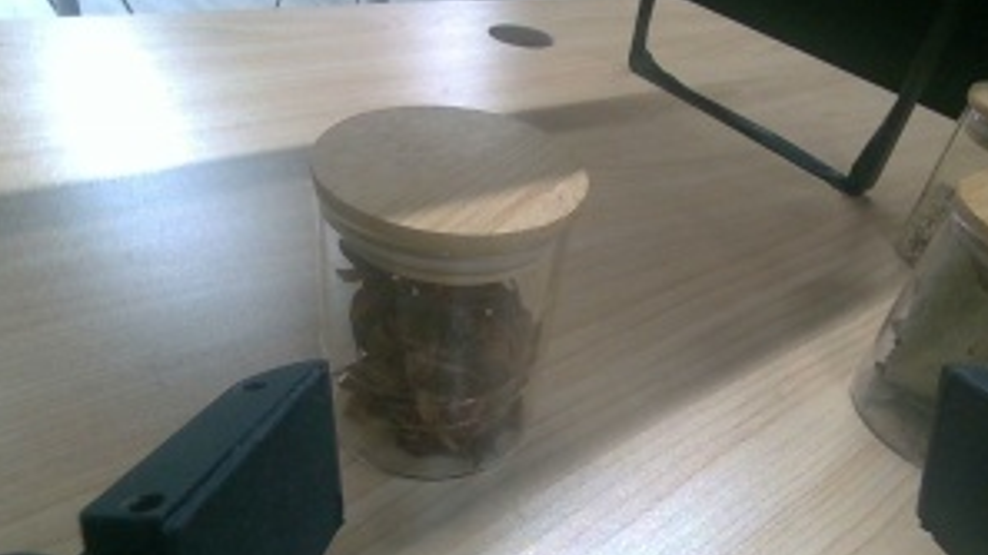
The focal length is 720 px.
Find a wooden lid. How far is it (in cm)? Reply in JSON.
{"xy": [444, 181], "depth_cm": 17.0}
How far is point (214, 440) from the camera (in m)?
0.074
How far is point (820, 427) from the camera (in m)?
0.256
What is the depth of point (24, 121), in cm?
32.1
